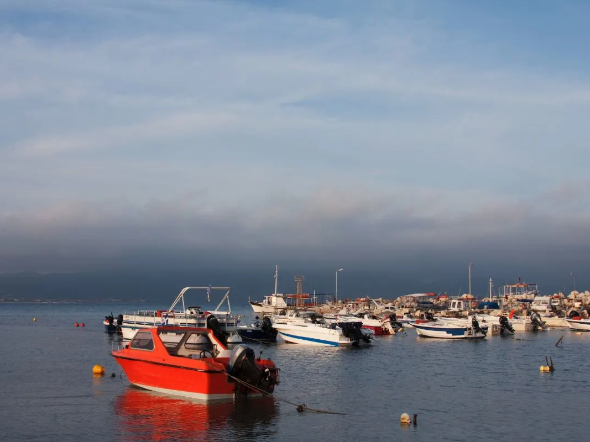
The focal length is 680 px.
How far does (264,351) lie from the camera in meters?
59.7

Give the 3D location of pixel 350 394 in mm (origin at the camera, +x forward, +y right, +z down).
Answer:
(35531, 2909, 9067)

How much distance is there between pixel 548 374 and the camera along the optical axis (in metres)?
44.8

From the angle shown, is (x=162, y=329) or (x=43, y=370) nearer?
(x=162, y=329)

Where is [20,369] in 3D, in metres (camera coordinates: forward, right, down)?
(44.65, -17.96, 9.73)

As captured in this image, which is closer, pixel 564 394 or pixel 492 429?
pixel 492 429

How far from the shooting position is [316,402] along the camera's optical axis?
32874 millimetres

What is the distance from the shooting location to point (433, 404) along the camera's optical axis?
3303 cm

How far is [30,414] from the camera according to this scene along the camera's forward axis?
2890 cm

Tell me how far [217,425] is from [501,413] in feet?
43.0

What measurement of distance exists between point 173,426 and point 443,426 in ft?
35.6

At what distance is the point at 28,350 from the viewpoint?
6018 centimetres

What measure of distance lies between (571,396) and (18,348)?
4784 centimetres

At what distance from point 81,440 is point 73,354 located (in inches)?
1295

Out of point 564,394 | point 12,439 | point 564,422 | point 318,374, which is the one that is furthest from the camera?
point 318,374

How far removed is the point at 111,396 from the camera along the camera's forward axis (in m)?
32.8

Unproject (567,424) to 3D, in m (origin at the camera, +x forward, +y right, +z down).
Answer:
(28.67, 11.44, 8.57)

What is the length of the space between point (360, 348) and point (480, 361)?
13.0 meters

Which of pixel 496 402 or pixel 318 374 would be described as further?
pixel 318 374

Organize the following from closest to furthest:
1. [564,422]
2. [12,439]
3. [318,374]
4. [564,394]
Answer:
[12,439]
[564,422]
[564,394]
[318,374]

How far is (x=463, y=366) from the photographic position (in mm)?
49847

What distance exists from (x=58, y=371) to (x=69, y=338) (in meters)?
35.5

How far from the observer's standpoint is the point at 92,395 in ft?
109
